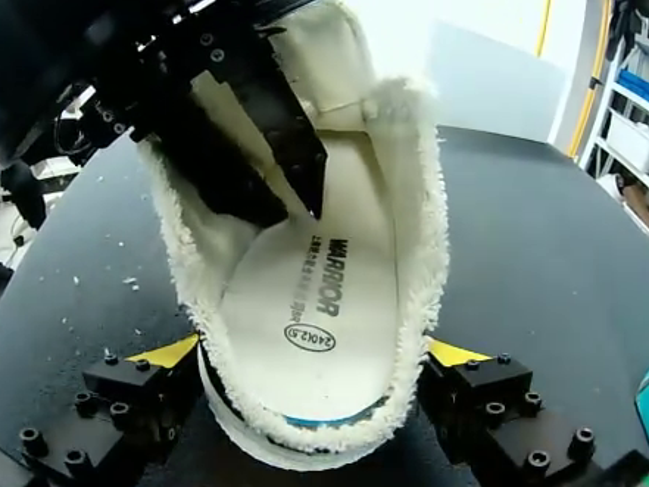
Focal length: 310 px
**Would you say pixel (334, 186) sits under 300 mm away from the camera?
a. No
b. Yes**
b. Yes

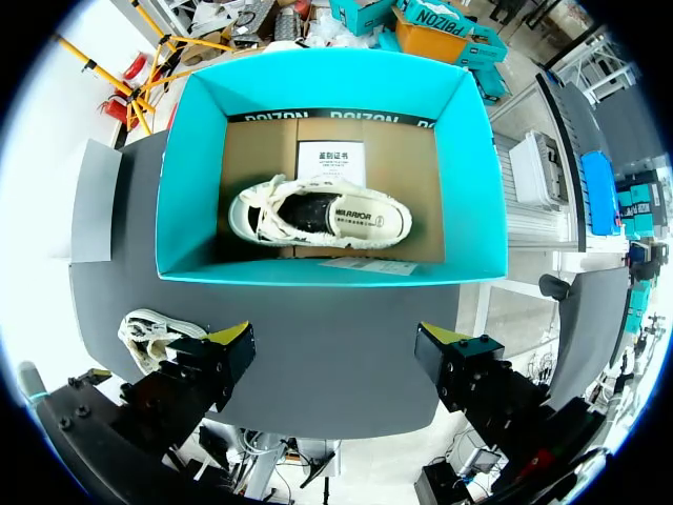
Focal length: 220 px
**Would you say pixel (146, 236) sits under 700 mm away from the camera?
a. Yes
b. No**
a. Yes

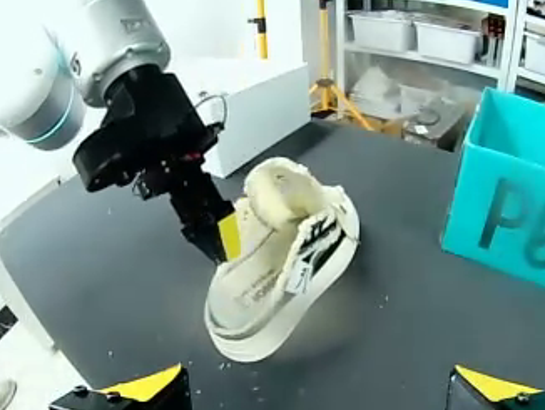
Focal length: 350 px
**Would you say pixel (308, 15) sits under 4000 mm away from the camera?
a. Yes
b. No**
a. Yes

